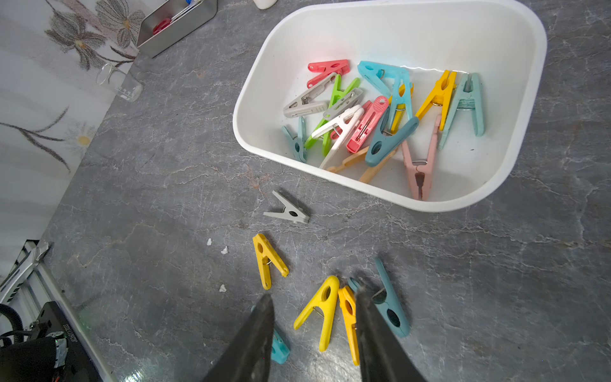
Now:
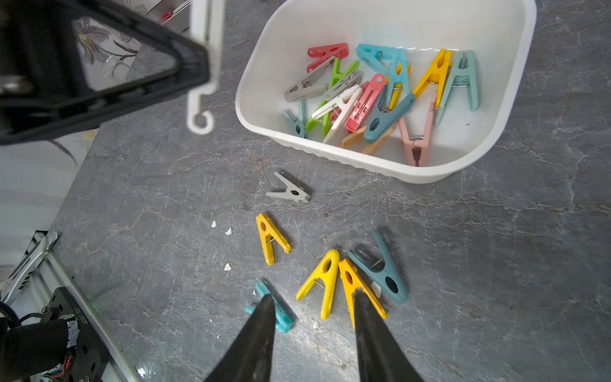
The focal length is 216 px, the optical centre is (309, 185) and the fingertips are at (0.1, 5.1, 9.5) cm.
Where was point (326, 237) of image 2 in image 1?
[326, 262]
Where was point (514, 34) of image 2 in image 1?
[523, 62]
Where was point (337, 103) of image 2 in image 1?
[338, 123]
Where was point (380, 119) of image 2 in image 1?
[382, 142]
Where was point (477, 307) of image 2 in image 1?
[483, 345]
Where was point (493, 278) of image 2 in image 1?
[499, 314]
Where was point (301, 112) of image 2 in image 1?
[300, 129]
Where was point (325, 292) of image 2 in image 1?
[324, 321]
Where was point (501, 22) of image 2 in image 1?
[509, 47]
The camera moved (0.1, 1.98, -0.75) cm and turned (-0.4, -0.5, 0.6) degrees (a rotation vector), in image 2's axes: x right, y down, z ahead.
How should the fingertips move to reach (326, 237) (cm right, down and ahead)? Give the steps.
Match in image 1: (326, 262)
Lens distortion: small, but non-square pixels can throw off triangulation
Depth ~ 22.9 cm
Right of the camera ~ 1.9 cm
Down from the camera ~ 5.2 cm
From the fingertips = (right, down, depth) - fingertips = (1.9, 5.2, 22.9) - (0.1, 5.1, 9.5) = (1.8, 0.1, 13.4) cm
Between the fingers? no
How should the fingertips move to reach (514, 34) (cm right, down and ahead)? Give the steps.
Match in image 1: (523, 62)
Lens distortion: small, but non-square pixels can throw off triangulation
Depth ~ 15.8 cm
Right of the camera ~ 15.0 cm
Down from the camera ~ -10.3 cm
From the fingertips = (right, down, depth) - fingertips = (15.0, -10.3, 15.8) - (0.1, 5.1, 9.5) = (14.9, -15.4, 6.3) cm
Between the fingers? no
